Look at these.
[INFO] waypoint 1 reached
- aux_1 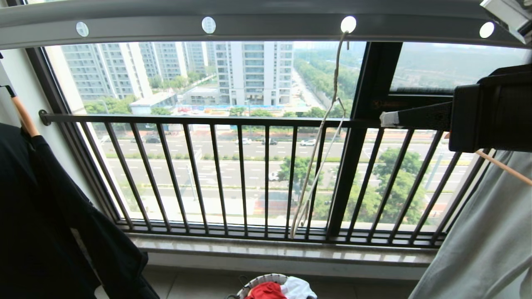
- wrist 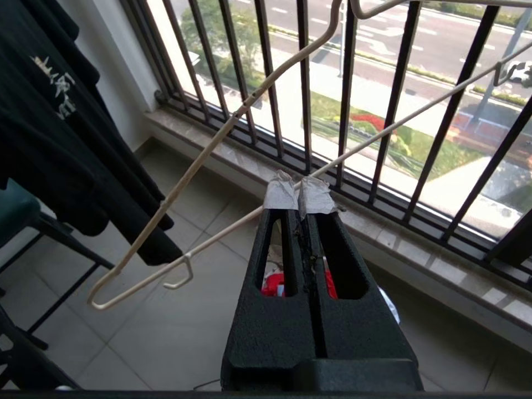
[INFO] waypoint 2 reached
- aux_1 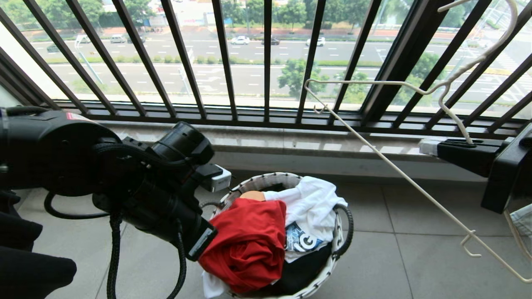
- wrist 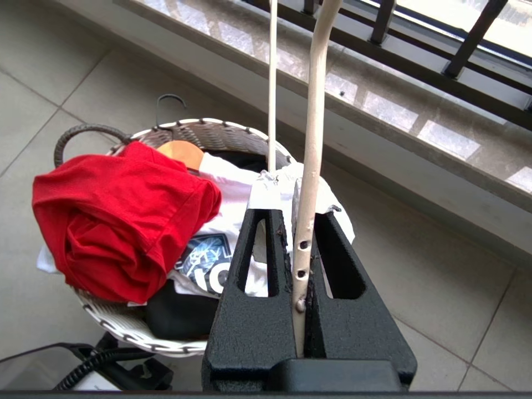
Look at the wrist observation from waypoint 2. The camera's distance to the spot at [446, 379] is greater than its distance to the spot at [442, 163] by 12.2 cm.
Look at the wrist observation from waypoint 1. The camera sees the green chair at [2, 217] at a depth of 105.7 cm.
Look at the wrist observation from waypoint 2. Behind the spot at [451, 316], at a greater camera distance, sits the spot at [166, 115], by 20.7 cm.
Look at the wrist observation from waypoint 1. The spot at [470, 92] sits 71.4 cm from the camera.
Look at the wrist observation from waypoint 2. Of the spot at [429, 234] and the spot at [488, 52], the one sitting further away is the spot at [429, 234].
